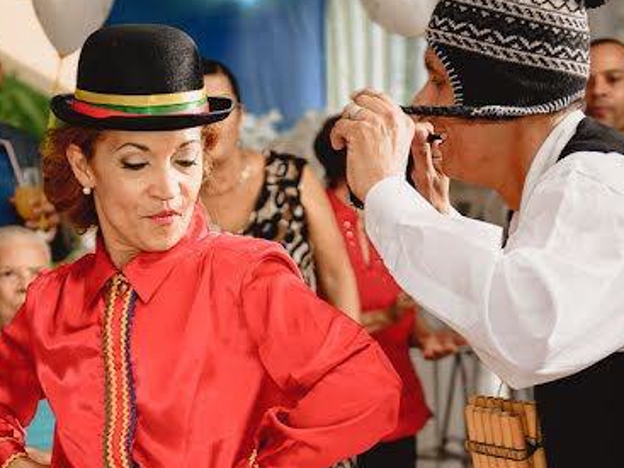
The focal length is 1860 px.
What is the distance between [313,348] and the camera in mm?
2382

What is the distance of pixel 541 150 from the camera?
2233 millimetres

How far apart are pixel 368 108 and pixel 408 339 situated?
9.25 ft

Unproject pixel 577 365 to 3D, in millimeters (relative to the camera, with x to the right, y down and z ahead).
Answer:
(291, 145, 2065)

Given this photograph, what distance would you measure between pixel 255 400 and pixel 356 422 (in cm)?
15

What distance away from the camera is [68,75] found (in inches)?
431

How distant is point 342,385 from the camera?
2.37 metres

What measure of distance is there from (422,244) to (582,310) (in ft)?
0.65

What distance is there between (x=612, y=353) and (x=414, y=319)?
2885 millimetres

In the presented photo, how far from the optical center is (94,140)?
2.50 m

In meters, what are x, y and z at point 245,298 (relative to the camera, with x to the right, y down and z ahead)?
(-0.09, 0.08, 2.43)

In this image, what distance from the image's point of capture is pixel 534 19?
87.7 inches

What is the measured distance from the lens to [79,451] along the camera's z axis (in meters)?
2.49

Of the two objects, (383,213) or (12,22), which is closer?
(383,213)

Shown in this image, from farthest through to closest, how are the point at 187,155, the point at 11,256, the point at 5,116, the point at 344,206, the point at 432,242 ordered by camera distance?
the point at 5,116 → the point at 344,206 → the point at 11,256 → the point at 187,155 → the point at 432,242

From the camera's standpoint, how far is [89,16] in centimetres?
580

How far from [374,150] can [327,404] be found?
1.13ft

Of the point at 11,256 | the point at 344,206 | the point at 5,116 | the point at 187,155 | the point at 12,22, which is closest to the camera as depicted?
the point at 187,155

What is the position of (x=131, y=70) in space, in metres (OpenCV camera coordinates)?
(-0.24, -0.21, 2.44)

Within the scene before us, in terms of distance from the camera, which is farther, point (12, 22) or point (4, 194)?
point (12, 22)

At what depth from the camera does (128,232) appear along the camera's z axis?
2479 millimetres

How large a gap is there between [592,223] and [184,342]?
0.62m

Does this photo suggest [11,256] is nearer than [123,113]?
No
